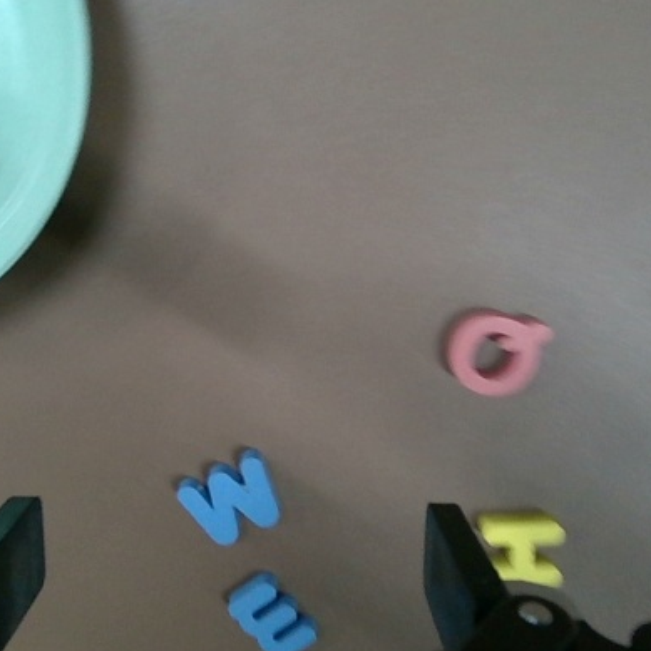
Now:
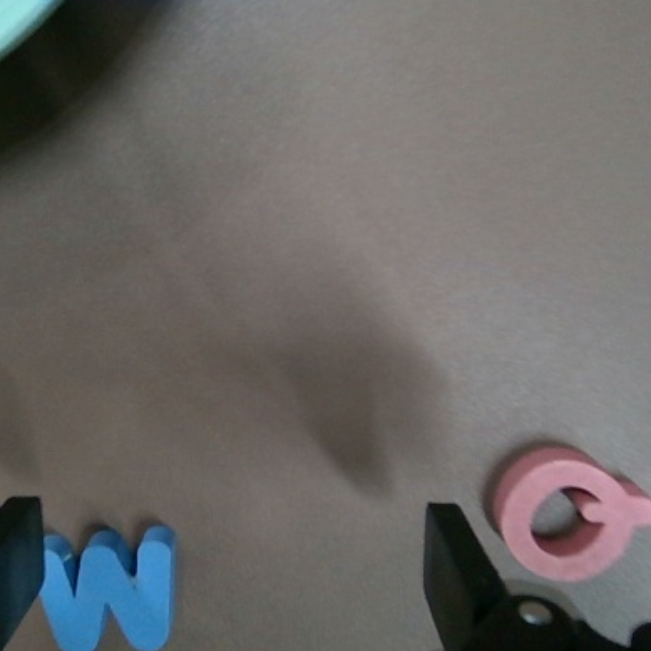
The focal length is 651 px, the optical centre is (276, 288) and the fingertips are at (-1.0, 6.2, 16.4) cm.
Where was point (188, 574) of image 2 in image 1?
[278, 473]
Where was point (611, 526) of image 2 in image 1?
[526, 351]
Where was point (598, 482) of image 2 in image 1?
[509, 326]
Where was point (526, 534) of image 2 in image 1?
[471, 372]
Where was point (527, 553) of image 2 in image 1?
[477, 383]
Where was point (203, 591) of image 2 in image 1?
[290, 480]
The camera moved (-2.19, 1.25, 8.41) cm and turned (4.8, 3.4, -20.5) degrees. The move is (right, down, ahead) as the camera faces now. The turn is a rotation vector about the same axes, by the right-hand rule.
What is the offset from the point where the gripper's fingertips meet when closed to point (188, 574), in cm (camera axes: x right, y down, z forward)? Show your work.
Same point in image 1: (278, 473)
Lens distortion: small
With the camera's turn undone = (278, 473) rotated by (-4.8, -3.4, 20.5) degrees = (163, 515)
Parallax in y = 515 − 574 = -59 px
Pixels from centre = 515 − 288 = 227 px
Depth = (focal length × move down − pixels from centre × move ahead) / parallax = (651 × 1.25 − 227 × 8.41) / (-59) = (813.75 − 1909.07) / (-59) = -1095.32 / (-59) = 18.6 cm
Right of the camera = (x − centre x) × depth / focal length = (188 − 276) × 18.6 / 651 = -2.5 cm
Down from the camera = (y − centre y) × depth / focal length = (574 − 288) × 18.6 / 651 = 8.2 cm
Offset = (right, down, depth) − fingertips = (-2.5, 8.2, 18.6) − (-1.0, 6.2, 16.4) = (-1.5, 2.0, 2.2) cm
Between the fingers? no
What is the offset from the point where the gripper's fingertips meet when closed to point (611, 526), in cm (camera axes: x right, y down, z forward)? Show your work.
Same point in image 1: (526, 351)
Lens distortion: small
With the camera's turn undone = (526, 351) rotated by (-4.8, -3.4, 20.5) degrees = (440, 481)
Parallax in x = 440 − 611 = -171 px
Pixels from centre = 440 − 276 = 164 px
Depth = (focal length × move right − pixels from centre × move ahead) / parallax = (651 × (-2.19) − 164 × 8.41) / (-171) = (-1425.69 − 1379.24) / (-171) = -2804.93 / (-171) = 16.4 cm
Right of the camera = (x − centre x) × depth / focal length = (611 − 276) × 16.4 / 651 = 8.4 cm
Down from the camera = (y − centre y) × depth / focal length = (526 − 288) × 16.4 / 651 = 6.0 cm
Offset = (right, down, depth) − fingertips = (8.4, 6.0, 16.4) − (-1.0, 6.2, 16.4) = (9.4, -0.2, 0.0) cm
Between the fingers? no
